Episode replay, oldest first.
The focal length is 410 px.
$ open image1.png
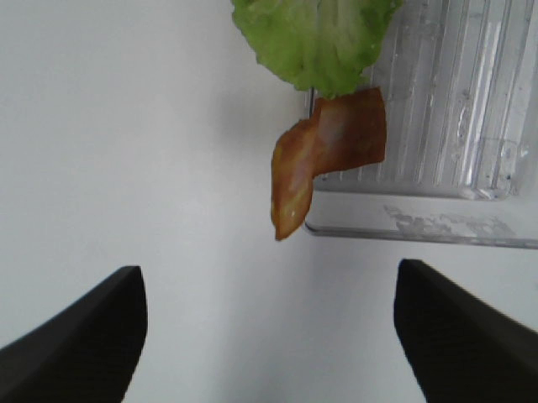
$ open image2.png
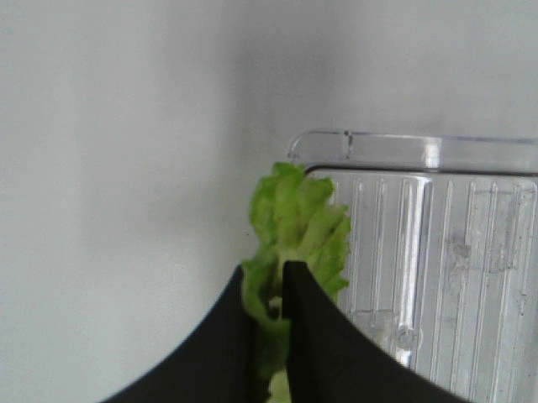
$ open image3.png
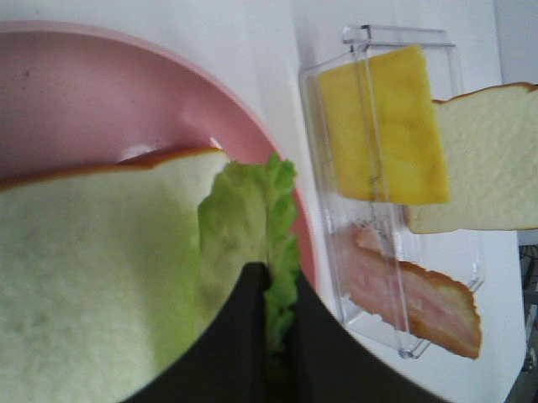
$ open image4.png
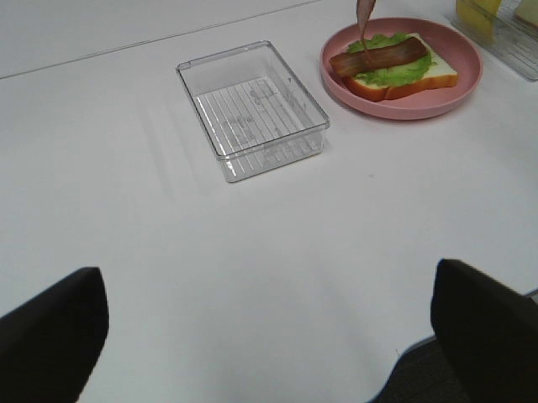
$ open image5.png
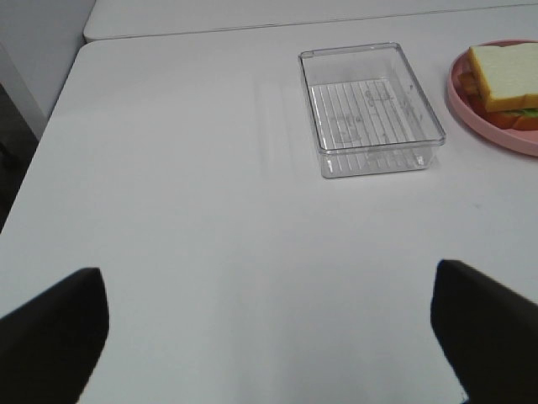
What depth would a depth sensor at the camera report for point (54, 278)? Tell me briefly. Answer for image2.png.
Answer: The image puts point (54, 278) at a depth of 18.2 centimetres.
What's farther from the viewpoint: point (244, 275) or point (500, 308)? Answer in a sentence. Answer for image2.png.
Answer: Between point (244, 275) and point (500, 308), the one lying at greater depth is point (500, 308).
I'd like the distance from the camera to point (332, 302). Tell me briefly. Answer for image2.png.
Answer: In camera coordinates, point (332, 302) has a depth of 9.4 centimetres.
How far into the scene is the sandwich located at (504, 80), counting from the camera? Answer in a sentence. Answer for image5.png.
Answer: The camera sees the sandwich located at (504, 80) at a depth of 48.7 centimetres.
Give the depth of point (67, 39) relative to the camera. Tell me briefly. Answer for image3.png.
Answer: Point (67, 39) has a depth from the camera of 13.4 centimetres.
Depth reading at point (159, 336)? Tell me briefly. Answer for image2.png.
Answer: Looking through the camera, point (159, 336) is about 19.0 centimetres away.
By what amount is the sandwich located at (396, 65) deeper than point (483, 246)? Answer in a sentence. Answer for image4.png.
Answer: Subtracting the depth of point (483, 246) from that of the sandwich located at (396, 65) gives 14.6 centimetres.
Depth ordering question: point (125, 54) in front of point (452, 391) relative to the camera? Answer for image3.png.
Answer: Yes.
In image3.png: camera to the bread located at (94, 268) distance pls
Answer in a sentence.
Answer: Measured from the camera, the bread located at (94, 268) is 13.8 centimetres away.
